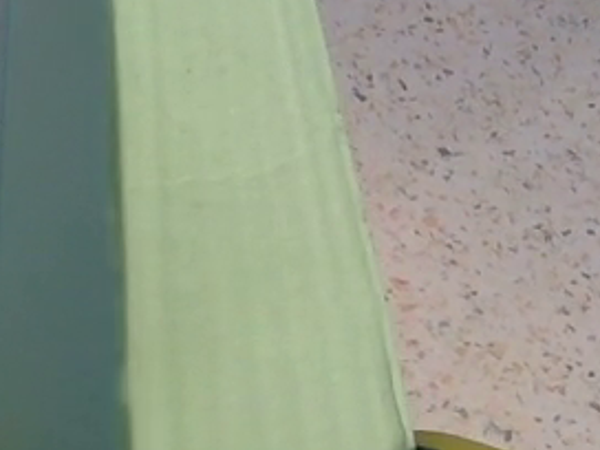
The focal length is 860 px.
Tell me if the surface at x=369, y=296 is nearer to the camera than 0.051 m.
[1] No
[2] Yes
[1] No
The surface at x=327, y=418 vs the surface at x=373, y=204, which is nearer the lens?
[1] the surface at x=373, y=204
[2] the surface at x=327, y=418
[2] the surface at x=327, y=418
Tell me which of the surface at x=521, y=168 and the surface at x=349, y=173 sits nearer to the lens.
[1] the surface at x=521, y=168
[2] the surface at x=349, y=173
[2] the surface at x=349, y=173
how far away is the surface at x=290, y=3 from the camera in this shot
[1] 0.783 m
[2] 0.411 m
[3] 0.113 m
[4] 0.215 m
[3] 0.113 m
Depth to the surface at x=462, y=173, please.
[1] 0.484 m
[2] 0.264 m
[2] 0.264 m
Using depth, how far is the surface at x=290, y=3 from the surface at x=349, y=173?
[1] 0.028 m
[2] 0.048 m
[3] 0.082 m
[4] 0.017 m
[1] 0.028 m
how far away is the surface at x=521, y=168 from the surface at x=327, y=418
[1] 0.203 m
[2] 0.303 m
[1] 0.203 m
